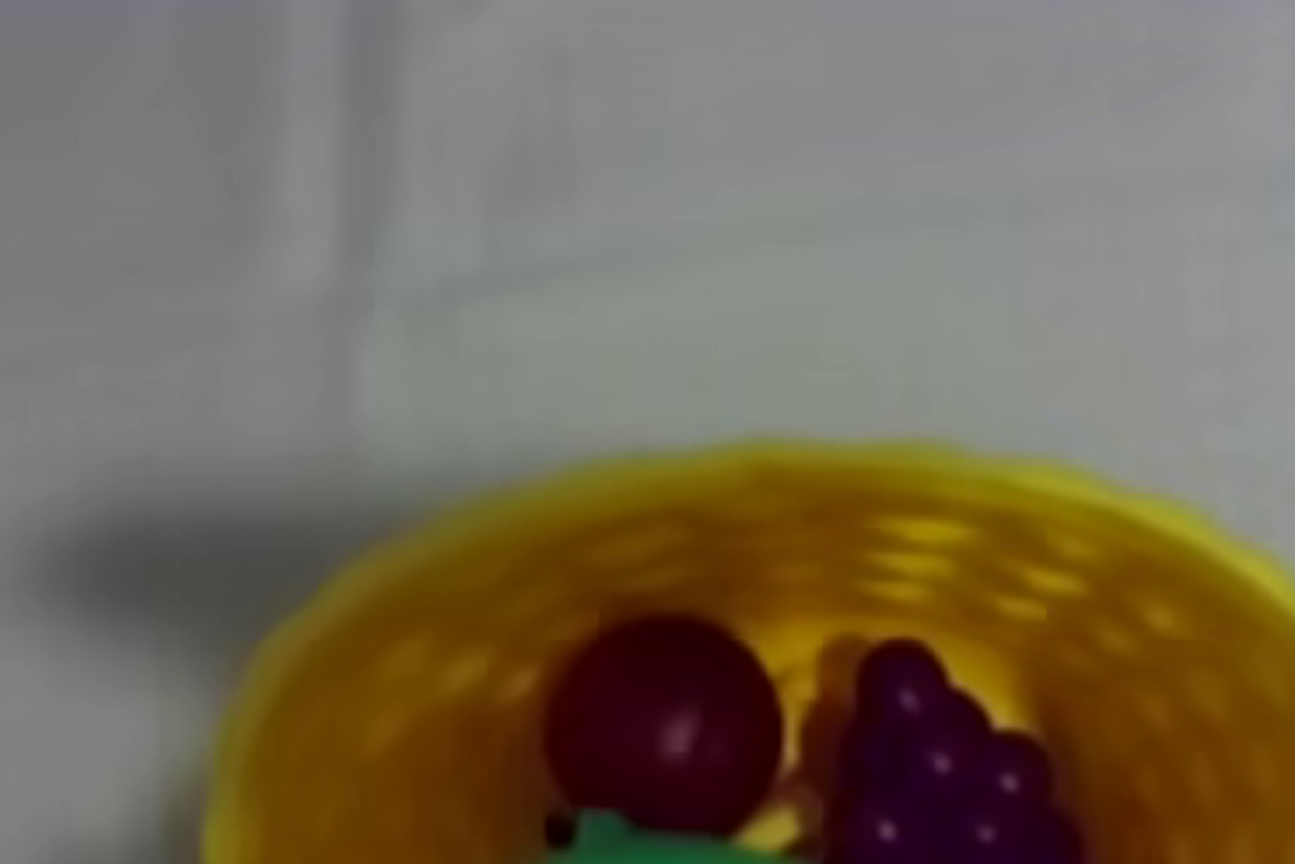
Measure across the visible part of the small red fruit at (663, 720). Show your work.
Actual size ≈ 5.2 cm
Edge pixels: (546, 697), (783, 744)
Size in the image = √((783 - 546)² + (744 - 697)²) = 242 px
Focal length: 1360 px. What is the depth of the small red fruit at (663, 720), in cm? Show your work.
Distance from the camera = focal length · actual size / size in the image = 1360 · 5.2 / 242 = 29.2 cm
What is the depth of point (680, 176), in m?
0.327
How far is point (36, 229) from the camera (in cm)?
36.9
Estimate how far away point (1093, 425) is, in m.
0.307
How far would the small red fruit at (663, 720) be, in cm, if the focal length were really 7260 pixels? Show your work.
Distance from the camera = focal length · actual size / size in the image = 7260 · 5.2 / 242 = 156.0 cm
